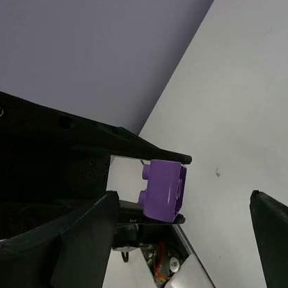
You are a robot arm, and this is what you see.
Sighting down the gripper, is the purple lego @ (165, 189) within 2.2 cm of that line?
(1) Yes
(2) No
1
